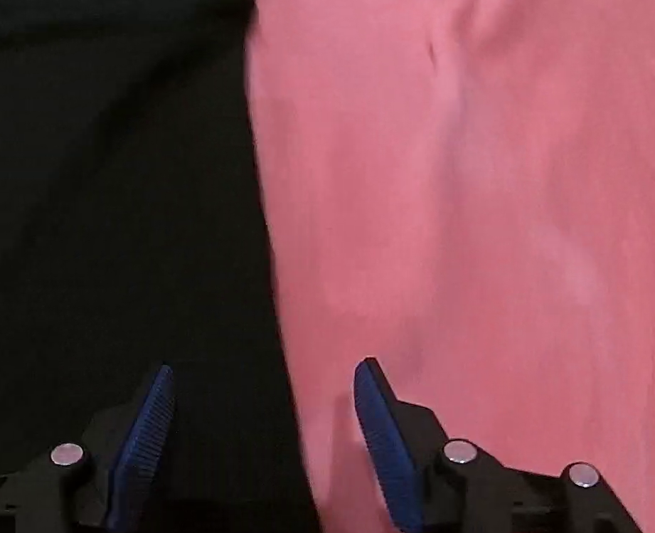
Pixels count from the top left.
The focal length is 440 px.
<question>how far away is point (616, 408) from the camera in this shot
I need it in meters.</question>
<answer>0.160 m</answer>
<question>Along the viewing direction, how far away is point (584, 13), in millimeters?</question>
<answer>273 mm</answer>
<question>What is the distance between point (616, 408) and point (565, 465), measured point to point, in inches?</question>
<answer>1.7 in</answer>
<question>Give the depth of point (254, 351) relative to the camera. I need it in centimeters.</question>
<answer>13.3 cm</answer>
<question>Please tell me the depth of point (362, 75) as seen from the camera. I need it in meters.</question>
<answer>0.215 m</answer>
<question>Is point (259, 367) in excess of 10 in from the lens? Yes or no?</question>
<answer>no</answer>
